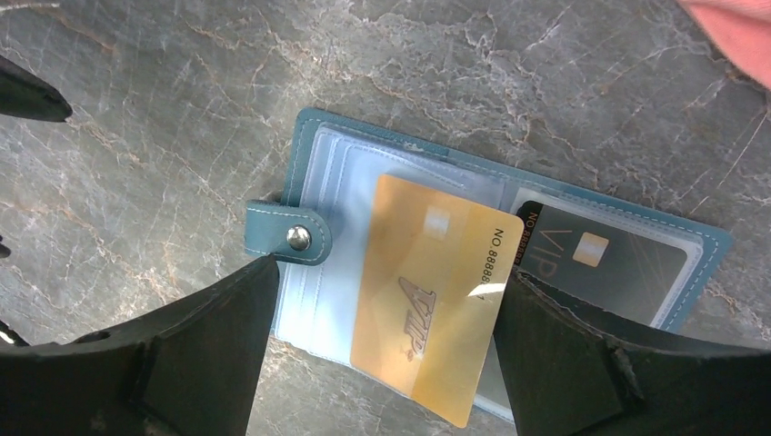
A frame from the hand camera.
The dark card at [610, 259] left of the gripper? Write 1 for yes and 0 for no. 0
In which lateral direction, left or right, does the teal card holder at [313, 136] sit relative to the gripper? left
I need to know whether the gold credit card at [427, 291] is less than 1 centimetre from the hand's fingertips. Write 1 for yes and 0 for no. 0
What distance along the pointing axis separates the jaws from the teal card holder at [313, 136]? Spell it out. four centimetres
